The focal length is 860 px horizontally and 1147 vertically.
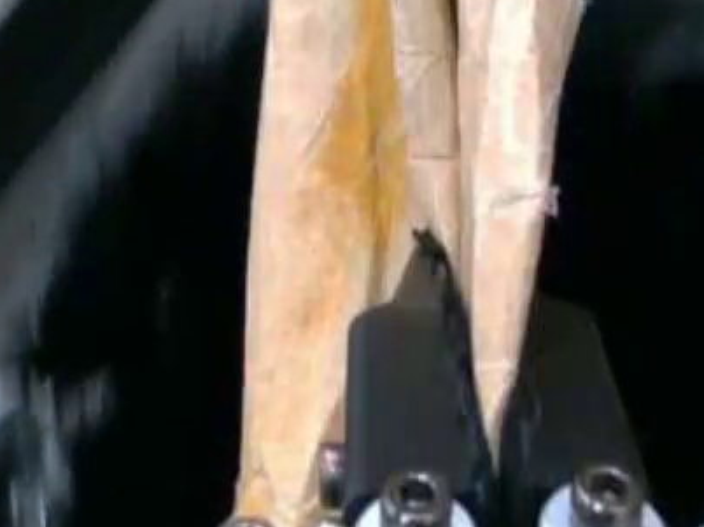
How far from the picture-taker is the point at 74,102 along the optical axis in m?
0.673

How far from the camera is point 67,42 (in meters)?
0.645

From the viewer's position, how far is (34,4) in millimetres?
609

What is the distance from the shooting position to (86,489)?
25.1cm

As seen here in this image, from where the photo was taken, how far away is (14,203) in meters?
0.674

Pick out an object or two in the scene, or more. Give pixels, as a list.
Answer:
- tan paper [412, 11]

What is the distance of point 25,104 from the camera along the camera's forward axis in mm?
635

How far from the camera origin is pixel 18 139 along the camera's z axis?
0.644 metres

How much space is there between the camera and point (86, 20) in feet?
2.141
